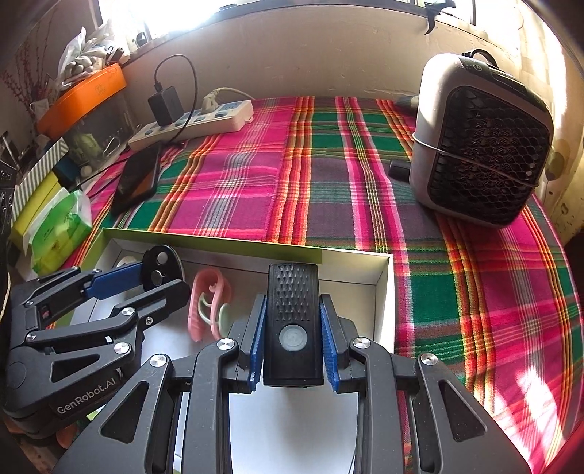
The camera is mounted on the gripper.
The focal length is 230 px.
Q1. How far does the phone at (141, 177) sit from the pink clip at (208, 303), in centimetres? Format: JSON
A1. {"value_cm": 23.2}

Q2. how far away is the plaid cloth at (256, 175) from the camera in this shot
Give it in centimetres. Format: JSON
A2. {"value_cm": 21.7}

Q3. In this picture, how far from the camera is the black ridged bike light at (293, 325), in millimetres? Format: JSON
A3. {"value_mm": 101}

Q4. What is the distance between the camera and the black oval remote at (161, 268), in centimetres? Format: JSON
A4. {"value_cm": 13.7}

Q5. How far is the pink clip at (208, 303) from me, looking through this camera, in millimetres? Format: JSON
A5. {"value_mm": 131}

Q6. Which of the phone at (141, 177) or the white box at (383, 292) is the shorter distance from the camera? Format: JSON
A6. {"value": "white box"}

